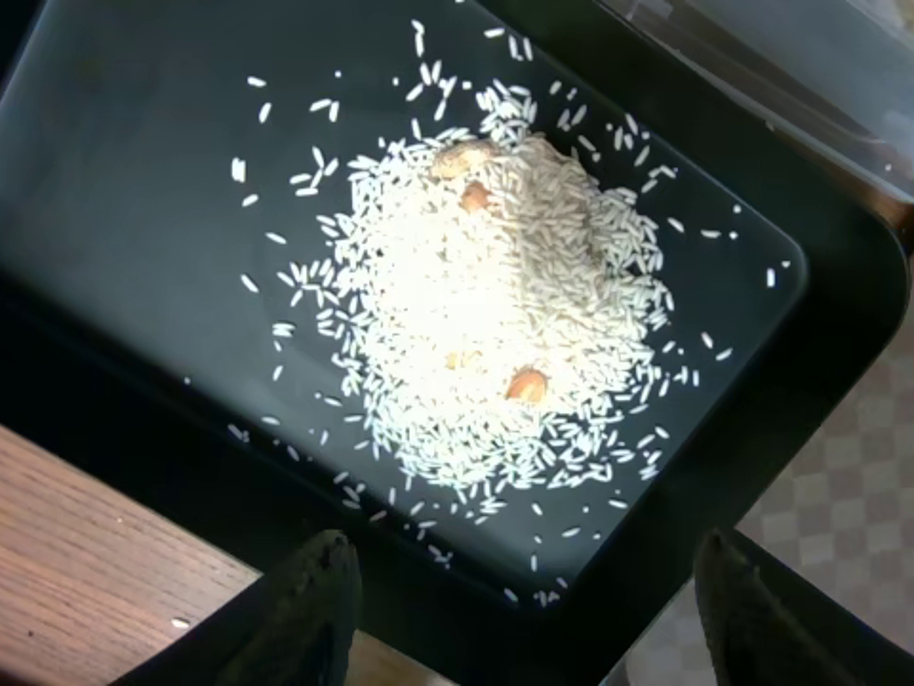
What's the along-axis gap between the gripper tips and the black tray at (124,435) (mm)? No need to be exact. 93
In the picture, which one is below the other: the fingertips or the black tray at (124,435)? the fingertips
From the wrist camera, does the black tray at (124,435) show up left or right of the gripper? left
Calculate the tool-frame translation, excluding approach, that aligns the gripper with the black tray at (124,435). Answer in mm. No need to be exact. 126 to the left / 41 down
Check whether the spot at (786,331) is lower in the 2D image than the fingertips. no
